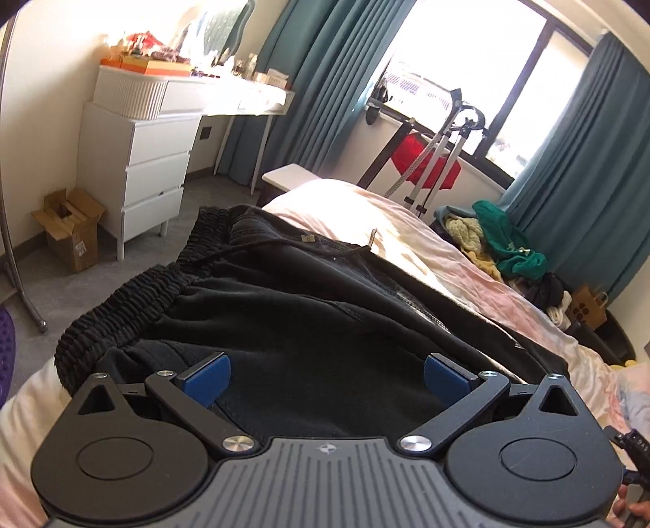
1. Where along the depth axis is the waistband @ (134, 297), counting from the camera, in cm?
~24.8cm.
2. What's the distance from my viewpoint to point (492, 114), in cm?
~163.3cm.
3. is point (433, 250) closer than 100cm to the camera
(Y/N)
Y.
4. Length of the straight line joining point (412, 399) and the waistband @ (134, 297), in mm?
~339mm.
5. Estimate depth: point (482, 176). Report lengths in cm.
~174.9cm.
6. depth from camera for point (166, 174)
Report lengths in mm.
~1099mm.
